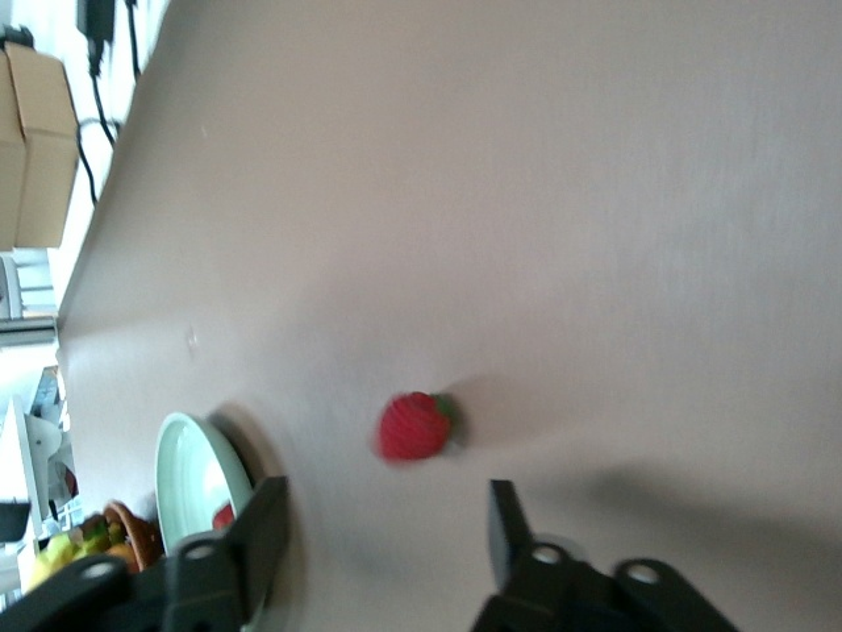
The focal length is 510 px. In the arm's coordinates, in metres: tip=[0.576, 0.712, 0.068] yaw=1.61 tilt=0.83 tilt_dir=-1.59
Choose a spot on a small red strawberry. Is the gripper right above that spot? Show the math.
Small red strawberry: pixel (413, 431)
Spot straight below the gripper: (523, 450)
Gap right in the picture ≈ -0.046 m
Gap up in the picture ≈ 0.003 m
Picture right, in the arm's axes = (cos(yaw), sin(yaw)) = (cos(1.61), sin(1.61)) = (-0.039, 0.999)
Picture up, in the arm's axes = (-sin(yaw), cos(yaw)) = (-0.999, -0.039)
Move = gap right × picture right + gap up × picture up = -0.046 × (-0.039, 0.999) + 0.003 × (-0.999, -0.039) = (-0.001, -0.046) m
New position = tip + move = (0.576, 0.712) + (-0.001, -0.046) = (0.575, 0.666) m
Distance to move = √((-0.001)² + (-0.046)²) = 0.046 m
Lined up (within 0.02 m)? 0.046 ≥ 0.02, so no
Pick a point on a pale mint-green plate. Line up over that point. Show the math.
Pale mint-green plate: pixel (200, 473)
Spot straight below the gripper: (523, 450)
Gap right in the picture ≈ -0.347 m
Gap up in the picture ≈ -0.101 m
Picture right, in the arm's axes = (cos(yaw), sin(yaw)) = (cos(1.61), sin(1.61)) = (-0.039, 0.999)
Picture up, in the arm's axes = (-sin(yaw), cos(yaw)) = (-0.999, -0.039)
Move = gap right × picture right + gap up × picture up = -0.347 × (-0.039, 0.999) + (-0.101) × (-0.999, -0.039) = (0.114, -0.343) m
New position = tip + move = (0.576, 0.712) + (0.114, -0.343) = (0.690, 0.369) m
Distance to move = √(0.114² + (-0.343)²) = 0.361 m
Lined up already (within 0.02 m)? 0.361 ≥ 0.02, so no
